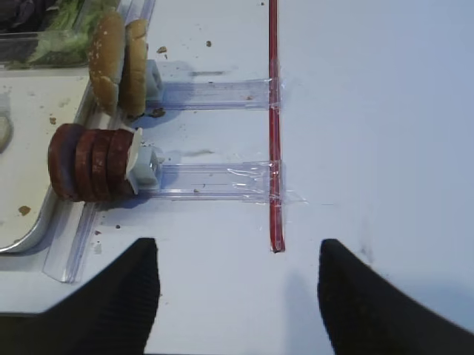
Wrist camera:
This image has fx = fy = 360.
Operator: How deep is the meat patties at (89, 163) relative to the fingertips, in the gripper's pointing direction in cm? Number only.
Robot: 16.8
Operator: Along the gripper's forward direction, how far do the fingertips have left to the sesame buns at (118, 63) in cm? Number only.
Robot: 21.3
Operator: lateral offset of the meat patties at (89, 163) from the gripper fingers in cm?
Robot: left: 11.6
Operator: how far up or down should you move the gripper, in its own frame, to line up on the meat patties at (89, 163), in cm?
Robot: down: 2.8
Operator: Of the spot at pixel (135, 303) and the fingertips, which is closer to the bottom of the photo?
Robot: the spot at pixel (135, 303)
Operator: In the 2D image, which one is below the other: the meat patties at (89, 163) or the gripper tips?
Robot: the gripper tips
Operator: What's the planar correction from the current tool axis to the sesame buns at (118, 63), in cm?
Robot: left: 9.9, then up: 4.2
